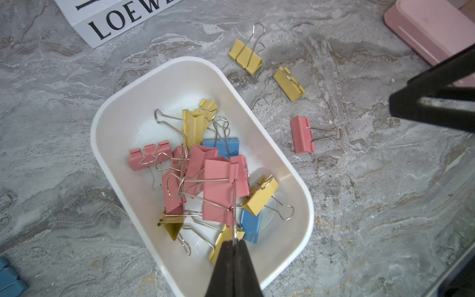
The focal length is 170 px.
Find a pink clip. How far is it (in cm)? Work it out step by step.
Pixel: (300, 123)
Edges: (299, 115), (305, 152)
Apparent size = sqrt((305 - 299)^2 + (152 - 115)^2) = 37 px
Actual size: about 5.2 cm
Distance = focal length * actual size / apparent size = 170 * 5.2 / 37 = 23.9 cm
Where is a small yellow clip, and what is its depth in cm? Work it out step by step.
Pixel: (287, 82)
Edges: (278, 69), (299, 97)
Apparent size = sqrt((299 - 278)^2 + (97 - 69)^2) = 35 px
Actual size: about 5.1 cm
Distance = focal length * actual size / apparent size = 170 * 5.1 / 35 = 24.8 cm
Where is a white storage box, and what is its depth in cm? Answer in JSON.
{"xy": [172, 89], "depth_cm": 22.0}
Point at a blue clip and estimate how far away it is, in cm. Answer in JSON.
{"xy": [249, 221], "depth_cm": 21.4}
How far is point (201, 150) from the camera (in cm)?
18.3
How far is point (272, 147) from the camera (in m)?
0.180
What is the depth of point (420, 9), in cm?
27.7
